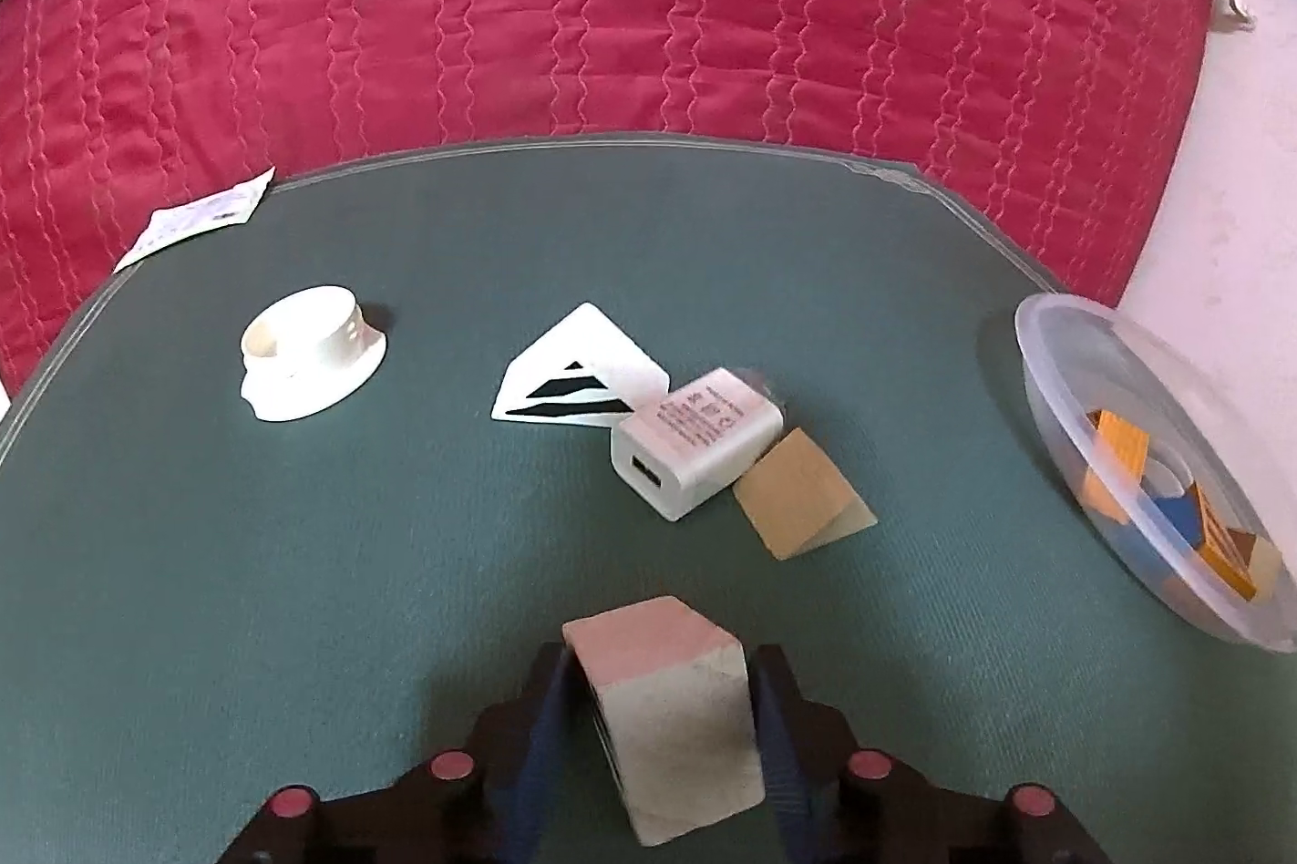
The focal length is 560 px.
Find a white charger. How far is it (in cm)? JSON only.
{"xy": [680, 449], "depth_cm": 14.8}
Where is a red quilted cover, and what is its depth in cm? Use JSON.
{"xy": [852, 50], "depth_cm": 38.0}
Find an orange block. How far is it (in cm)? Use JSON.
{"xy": [1120, 437], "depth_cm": 17.3}
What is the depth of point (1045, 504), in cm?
18.3
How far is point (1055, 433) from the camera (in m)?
0.179
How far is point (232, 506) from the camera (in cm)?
14.4
